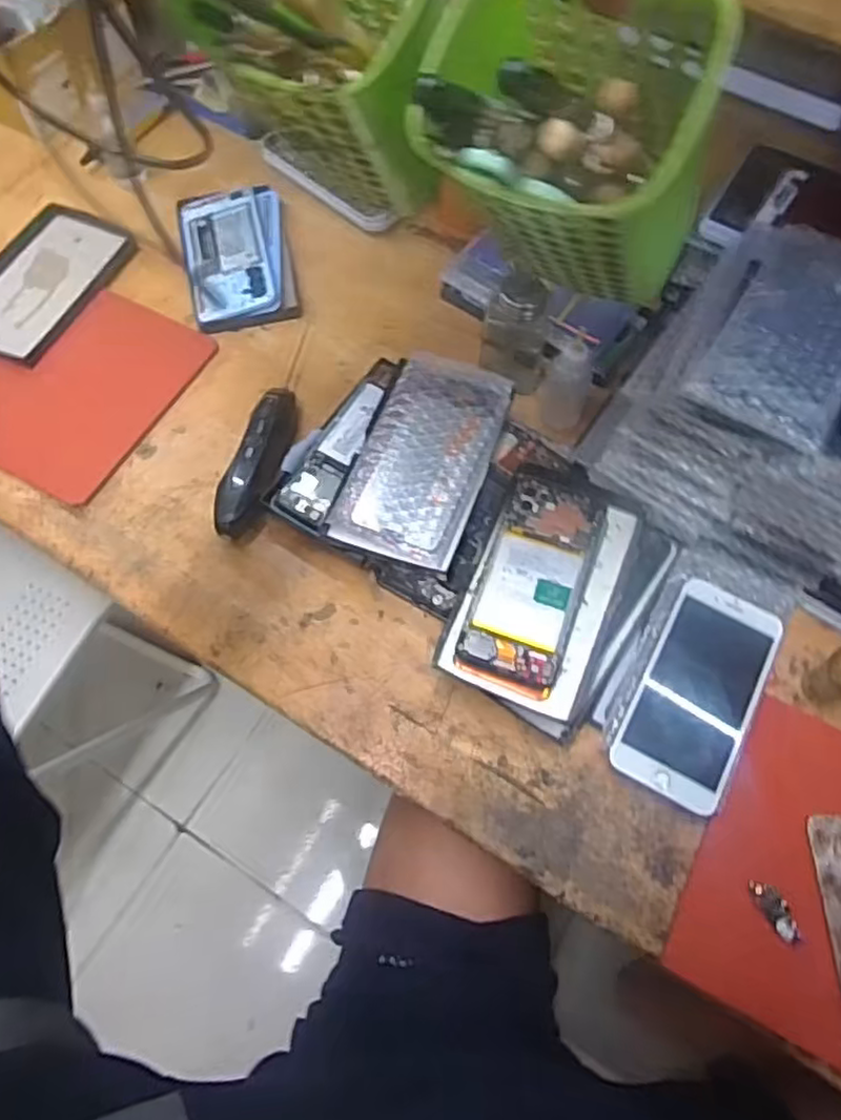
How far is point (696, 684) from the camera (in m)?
0.487
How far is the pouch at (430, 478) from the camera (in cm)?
55.1
